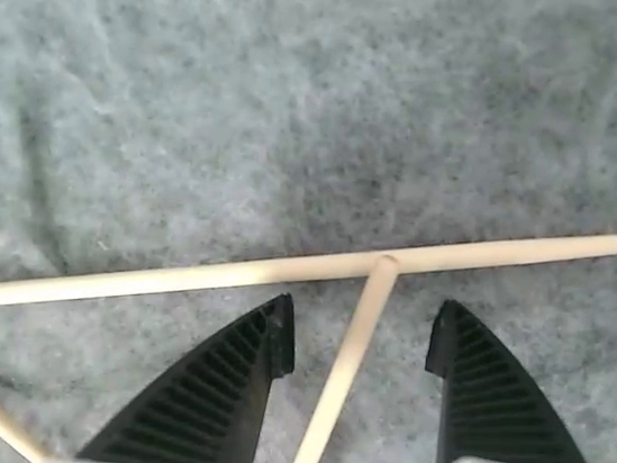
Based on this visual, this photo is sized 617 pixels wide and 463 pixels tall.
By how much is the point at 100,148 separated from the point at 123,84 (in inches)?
0.65

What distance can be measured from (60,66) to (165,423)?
0.284 feet

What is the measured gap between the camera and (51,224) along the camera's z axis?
0.436ft

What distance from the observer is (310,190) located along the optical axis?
0.121m

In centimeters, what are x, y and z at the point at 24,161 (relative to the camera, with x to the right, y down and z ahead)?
(-7.0, -1.7, 13.0)

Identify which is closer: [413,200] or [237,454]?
[237,454]

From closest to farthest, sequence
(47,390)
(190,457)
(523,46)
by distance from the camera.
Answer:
1. (190,457)
2. (523,46)
3. (47,390)

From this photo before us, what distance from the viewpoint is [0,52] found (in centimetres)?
12.5

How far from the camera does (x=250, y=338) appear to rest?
0.112m

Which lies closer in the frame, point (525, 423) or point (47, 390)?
point (525, 423)

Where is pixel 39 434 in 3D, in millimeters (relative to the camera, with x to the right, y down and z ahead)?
(-76, 58, 148)

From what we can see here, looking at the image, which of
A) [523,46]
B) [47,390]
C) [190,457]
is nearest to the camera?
[190,457]

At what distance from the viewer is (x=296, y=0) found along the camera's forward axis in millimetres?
111

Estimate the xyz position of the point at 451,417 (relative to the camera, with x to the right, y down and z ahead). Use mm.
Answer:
(25, 33, 89)

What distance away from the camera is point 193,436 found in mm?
86

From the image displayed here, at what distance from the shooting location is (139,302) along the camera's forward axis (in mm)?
134

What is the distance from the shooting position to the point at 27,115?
12.7 cm

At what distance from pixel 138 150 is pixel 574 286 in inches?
4.26

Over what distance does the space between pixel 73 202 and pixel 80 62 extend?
1.34 inches

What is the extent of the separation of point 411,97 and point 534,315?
0.193ft

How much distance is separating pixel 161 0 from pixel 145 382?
0.315 ft

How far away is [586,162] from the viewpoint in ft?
0.358

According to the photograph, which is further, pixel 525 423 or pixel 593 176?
pixel 593 176
